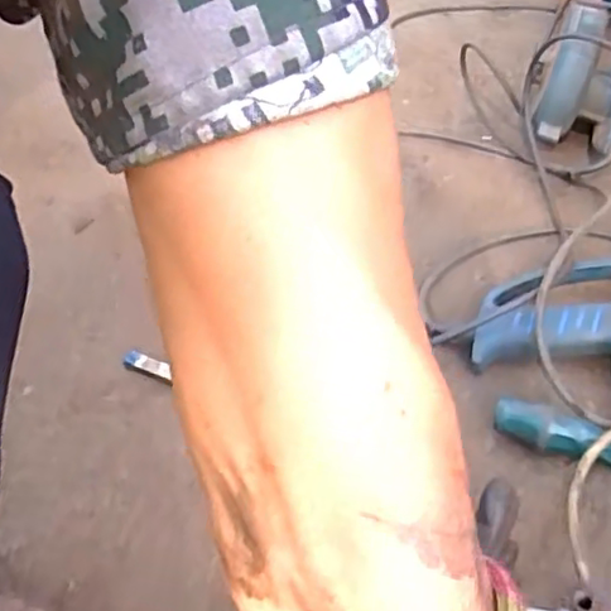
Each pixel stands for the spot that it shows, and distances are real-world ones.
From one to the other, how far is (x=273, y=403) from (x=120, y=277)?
0.642 m

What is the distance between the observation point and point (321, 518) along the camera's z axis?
0.174 metres

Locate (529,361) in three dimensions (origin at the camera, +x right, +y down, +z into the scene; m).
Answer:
(0.183, 0.041, 0.634)

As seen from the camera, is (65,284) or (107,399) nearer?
(107,399)

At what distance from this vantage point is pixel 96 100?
19.9cm

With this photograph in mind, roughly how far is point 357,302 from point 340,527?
0.152 ft

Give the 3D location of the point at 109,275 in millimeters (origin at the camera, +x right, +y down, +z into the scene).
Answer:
(-199, -36, 798)

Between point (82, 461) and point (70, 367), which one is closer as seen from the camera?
point (82, 461)

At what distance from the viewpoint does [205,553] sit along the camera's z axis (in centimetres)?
55.7

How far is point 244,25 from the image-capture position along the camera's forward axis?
0.575 feet

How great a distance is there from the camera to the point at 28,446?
672 millimetres

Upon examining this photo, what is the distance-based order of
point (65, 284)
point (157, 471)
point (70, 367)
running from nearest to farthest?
point (157, 471), point (70, 367), point (65, 284)

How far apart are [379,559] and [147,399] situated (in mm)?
528

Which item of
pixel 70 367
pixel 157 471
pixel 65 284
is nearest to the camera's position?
pixel 157 471

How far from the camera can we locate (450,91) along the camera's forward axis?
953 millimetres

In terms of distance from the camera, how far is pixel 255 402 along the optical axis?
0.183 metres

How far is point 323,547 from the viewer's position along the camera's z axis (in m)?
0.173

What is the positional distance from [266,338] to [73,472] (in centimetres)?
49.7

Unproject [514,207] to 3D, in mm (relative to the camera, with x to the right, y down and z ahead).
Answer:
(220, -105, 785)

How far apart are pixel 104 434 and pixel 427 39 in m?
0.723

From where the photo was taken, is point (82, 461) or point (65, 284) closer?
point (82, 461)

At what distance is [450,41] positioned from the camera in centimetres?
105.5
